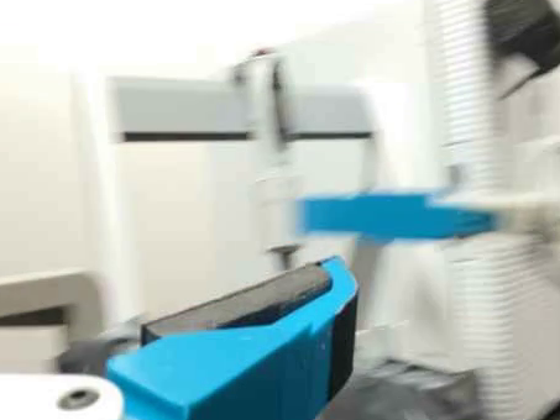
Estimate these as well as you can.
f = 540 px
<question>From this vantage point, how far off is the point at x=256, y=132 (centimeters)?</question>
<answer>Roughly 44.4 centimeters.</answer>
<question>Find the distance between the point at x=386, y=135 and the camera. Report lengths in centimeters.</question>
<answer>The depth is 52.0 centimeters.</answer>
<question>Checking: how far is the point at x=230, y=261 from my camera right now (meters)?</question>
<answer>It's roughly 0.725 meters from the lens.</answer>
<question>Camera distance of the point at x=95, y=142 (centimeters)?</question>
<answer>It's 38.3 centimeters away.</answer>
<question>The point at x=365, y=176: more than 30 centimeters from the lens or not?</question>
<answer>Yes.</answer>
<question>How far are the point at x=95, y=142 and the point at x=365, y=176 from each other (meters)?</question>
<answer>Best guess: 0.275 meters.</answer>
